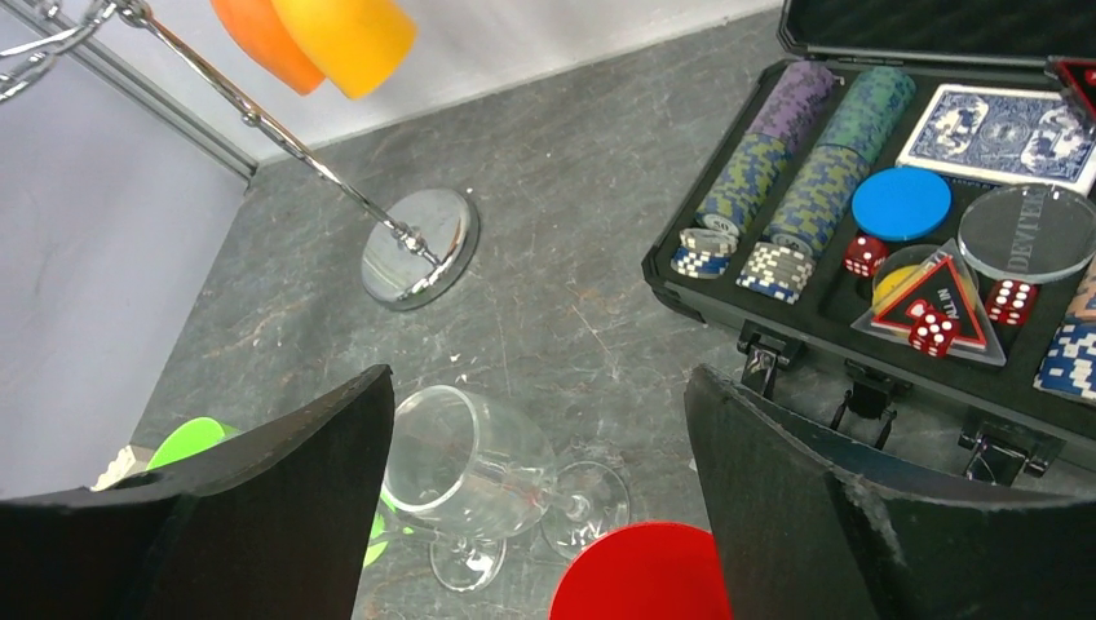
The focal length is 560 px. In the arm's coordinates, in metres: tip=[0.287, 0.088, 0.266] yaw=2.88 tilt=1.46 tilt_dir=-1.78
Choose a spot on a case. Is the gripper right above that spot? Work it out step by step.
Case: pixel (976, 41)
Spot straight below the gripper: (732, 534)
Offset right in the picture ~ 0.212 m
Offset up in the picture ~ 0.264 m
Picture right, in the arm's axes = (cos(yaw), sin(yaw)) = (cos(2.88), sin(2.88)) = (-0.966, 0.259)
Picture up, in the arm's axes = (-sin(yaw), cos(yaw)) = (-0.259, -0.966)
Move = offset right * picture right + offset up * picture up = 0.212 * (-0.966, 0.259) + 0.264 * (-0.259, -0.966) = (-0.273, -0.200) m
Target = tip + move = (0.287, 0.088) + (-0.273, -0.200) = (0.014, -0.112) m
Distance to move = sqrt((-0.273)**2 + (-0.200)**2) = 0.338 m
Lined up (within 0.02 m)? 0.338 >= 0.02, so no
